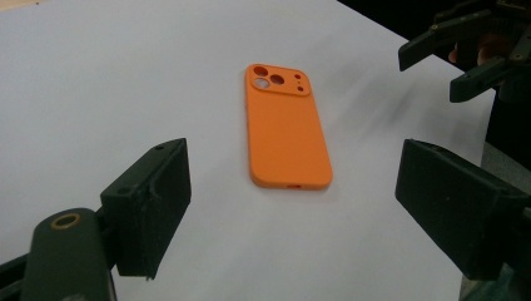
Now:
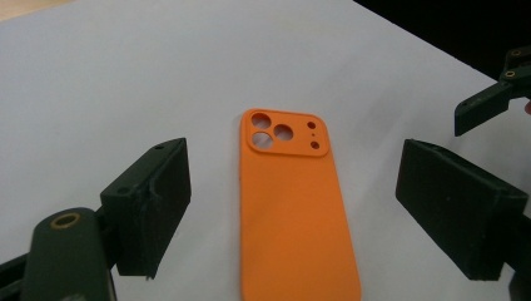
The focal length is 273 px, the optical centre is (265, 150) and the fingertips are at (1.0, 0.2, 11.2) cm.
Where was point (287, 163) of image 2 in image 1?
[280, 98]
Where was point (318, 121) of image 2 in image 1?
[303, 74]
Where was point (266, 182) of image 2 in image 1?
[265, 108]
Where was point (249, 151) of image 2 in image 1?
[253, 89]
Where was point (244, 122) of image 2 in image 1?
[248, 71]
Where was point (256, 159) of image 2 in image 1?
[258, 95]
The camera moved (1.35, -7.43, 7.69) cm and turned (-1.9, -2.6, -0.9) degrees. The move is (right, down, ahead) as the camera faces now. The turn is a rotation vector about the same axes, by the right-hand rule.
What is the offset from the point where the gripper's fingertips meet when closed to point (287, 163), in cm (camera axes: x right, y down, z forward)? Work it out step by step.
In image 1: (280, 98)
Lens distortion: small
Without the rotation = (280, 98) rotated by (1.9, 2.6, 0.9) degrees = (294, 89)
Shift in y = 89 - 163 = -74 px
Pixels from centre = 89 - 150 = -61 px
Depth = (focal length × move down - pixels from centre × move ahead) / shift = (273 × (-7.43) - (-61) × 7.69) / (-74) = (-2028.39 - (-469.09)) / (-74) = -1559.3 / (-74) = 21.1 cm
Right of the camera = (x - centre x) × depth / focal length = (287 - 265) × 21.1 / 273 = 1.7 cm
Down from the camera = (y - centre y) × depth / focal length = (163 - 150) × 21.1 / 273 = 1.0 cm
From the fingertips = (right, down, depth) - fingertips = (1.7, 1.0, 21.1) - (1.0, 0.2, 11.2) = (0.7, 0.8, 9.9) cm
Between the fingers? no
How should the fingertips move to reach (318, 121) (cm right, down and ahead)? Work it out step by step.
In image 1: (303, 74)
Lens distortion: small
Without the rotation = (303, 74) rotated by (1.9, 2.6, 0.9) degrees = (317, 64)
Shift in y = 64 - 121 = -57 px
Pixels from centre = 64 - 150 = -86 px
Depth = (focal length × move down - pixels from centre × move ahead) / shift = (273 × (-7.43) - (-86) × 7.69) / (-57) = (-2028.39 - (-661.34)) / (-57) = -1367.05 / (-57) = 24.0 cm
Right of the camera = (x - centre x) × depth / focal length = (318 - 265) × 24.0 / 273 = 4.7 cm
Down from the camera = (y - centre y) × depth / focal length = (121 - 150) × 24.0 / 273 = -2.5 cm
From the fingertips = (right, down, depth) - fingertips = (4.7, -2.5, 24.0) - (1.0, 0.2, 11.2) = (3.7, -2.7, 12.8) cm
Between the fingers? no
